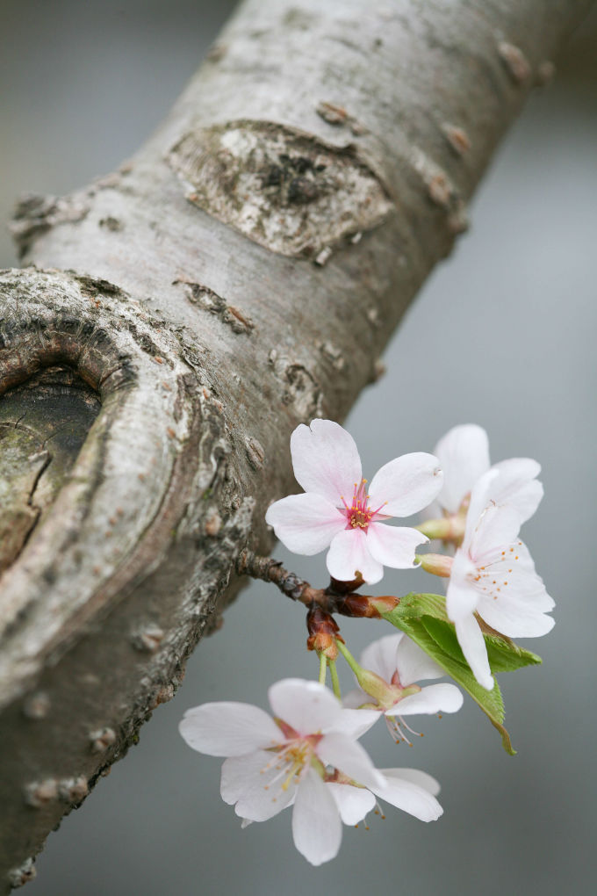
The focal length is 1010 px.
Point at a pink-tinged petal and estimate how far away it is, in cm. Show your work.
Position in the image: (228, 728)
Opposite edges: (178, 726), (279, 730)
Span in pixels = √((279 − 178)² + (730 − 726)²) = 101 px
True span ≈ 1.9 cm
Distance = focal length × true span ÷ span in pixels = 1010 × 1.9 ÷ 101 = 19.0 cm
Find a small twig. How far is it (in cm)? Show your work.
Position in the image: (315, 596)
Opposite edges: (236, 564), (386, 612)
Span in pixels = √((386 − 236)² + (612 − 564)²) = 157 px
True span ≈ 3.2 cm
Distance = focal length × true span ÷ span in pixels = 1010 × 3.2 ÷ 157 = 20.6 cm
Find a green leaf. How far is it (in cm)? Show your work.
Position in the image: (452, 657)
Opposite edges: (402, 599), (514, 750)
Span in pixels = √((514 − 402)² + (750 − 599)²) = 188 px
True span ≈ 3.8 cm
Distance = focal length × true span ÷ span in pixels = 1010 × 3.8 ÷ 188 = 20.4 cm
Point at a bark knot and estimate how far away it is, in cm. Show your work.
Position in the image: (280, 184)
Opposite edges: (169, 154), (385, 215)
Span in pixels = √((385 − 169)² + (215 − 154)²) = 224 px
True span ≈ 5.4 cm
Distance = focal length × true span ÷ span in pixels = 1010 × 5.4 ÷ 224 = 24.3 cm
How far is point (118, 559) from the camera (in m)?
0.170
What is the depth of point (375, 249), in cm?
25.9
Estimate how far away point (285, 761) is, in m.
0.191
